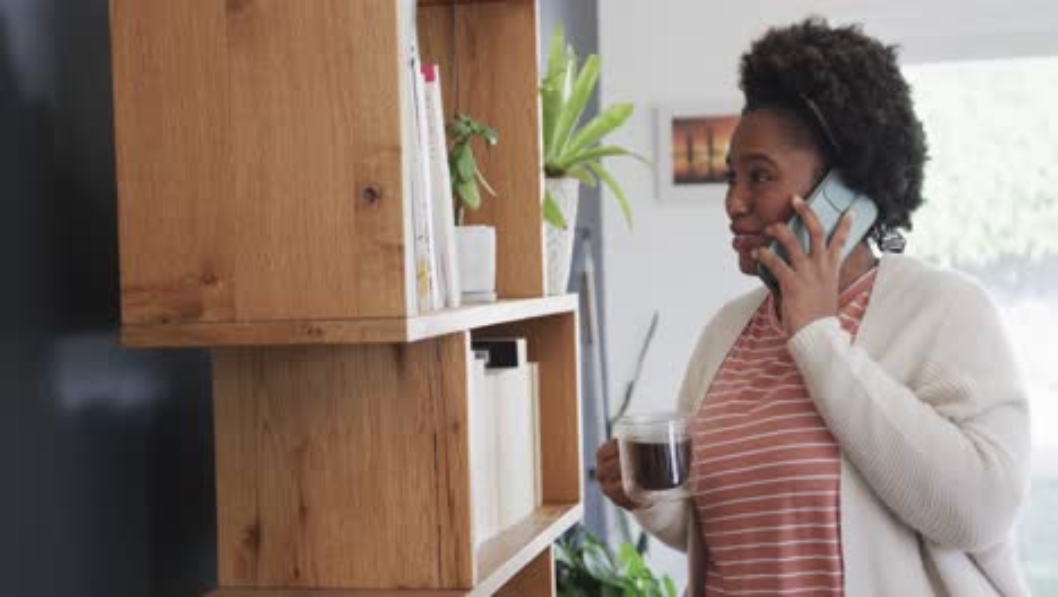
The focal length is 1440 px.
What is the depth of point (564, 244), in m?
2.366
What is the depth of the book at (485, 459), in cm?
186.9
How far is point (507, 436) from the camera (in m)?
2.004
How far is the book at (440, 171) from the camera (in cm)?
166.5
